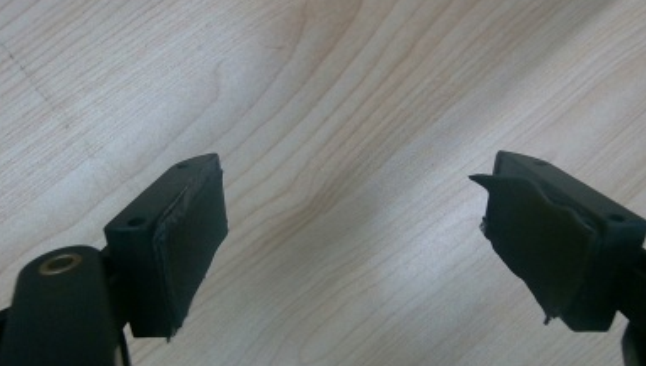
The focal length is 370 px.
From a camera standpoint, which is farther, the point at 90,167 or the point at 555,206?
the point at 90,167

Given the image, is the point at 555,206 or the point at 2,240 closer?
the point at 555,206

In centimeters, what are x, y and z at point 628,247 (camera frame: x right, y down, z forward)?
(5.8, 1.2, 6.8)

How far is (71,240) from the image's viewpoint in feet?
0.534

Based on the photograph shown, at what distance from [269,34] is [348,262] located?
11.3 centimetres

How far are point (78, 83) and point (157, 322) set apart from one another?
142mm

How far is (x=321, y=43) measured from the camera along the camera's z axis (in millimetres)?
174

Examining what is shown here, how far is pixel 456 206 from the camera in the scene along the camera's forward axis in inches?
6.71

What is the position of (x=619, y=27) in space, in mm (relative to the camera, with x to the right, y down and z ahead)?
(151, -79, 181)

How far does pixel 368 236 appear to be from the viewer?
0.168m

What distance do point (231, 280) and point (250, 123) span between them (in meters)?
0.071

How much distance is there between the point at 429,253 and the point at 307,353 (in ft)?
0.233

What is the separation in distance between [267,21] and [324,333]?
0.483 feet

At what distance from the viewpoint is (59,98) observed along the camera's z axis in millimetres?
168

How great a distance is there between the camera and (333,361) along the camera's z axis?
163 mm

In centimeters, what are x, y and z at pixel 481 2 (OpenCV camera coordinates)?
(7.9, -9.0, 17.9)

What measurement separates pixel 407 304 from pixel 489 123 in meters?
0.094

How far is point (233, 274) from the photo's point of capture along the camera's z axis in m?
0.164

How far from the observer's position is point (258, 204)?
16.7cm

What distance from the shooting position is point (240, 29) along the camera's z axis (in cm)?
17.3
